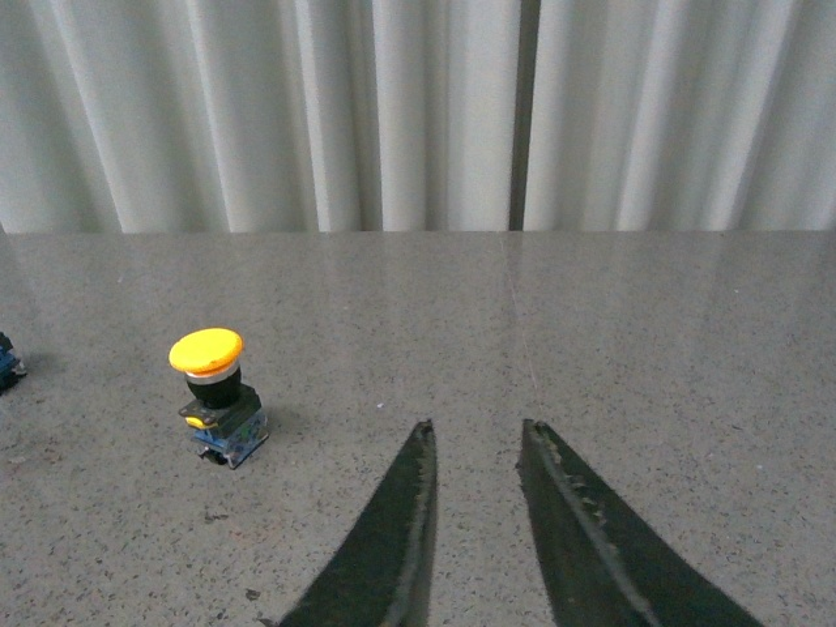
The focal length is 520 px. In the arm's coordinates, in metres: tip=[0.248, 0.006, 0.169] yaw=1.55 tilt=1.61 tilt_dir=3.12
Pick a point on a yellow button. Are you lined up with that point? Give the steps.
Yellow button: at (216, 393)
Spot straight below the gripper: below the image
Error right in the image ≈ -0.126 m
Error up in the image ≈ 0.161 m
Image right, in the arm's axes = (cos(yaw), sin(yaw)) = (cos(1.55), sin(1.55)) = (0.021, 1.000)
Image up, in the arm's axes = (-sin(yaw), cos(yaw)) = (-1.000, 0.021)
Move = error right × image right + error up × image up = -0.126 × (0.021, 1.000) + 0.161 × (-1.000, 0.021) = (-0.164, -0.123) m
New position = tip + move = (0.248, 0.006) + (-0.164, -0.123) = (0.084, -0.117) m
Length of the move = √((-0.164)² + (-0.123)²) = 0.205 m
Lined up (within 0.02 m)? 0.205 ≥ 0.02, so no
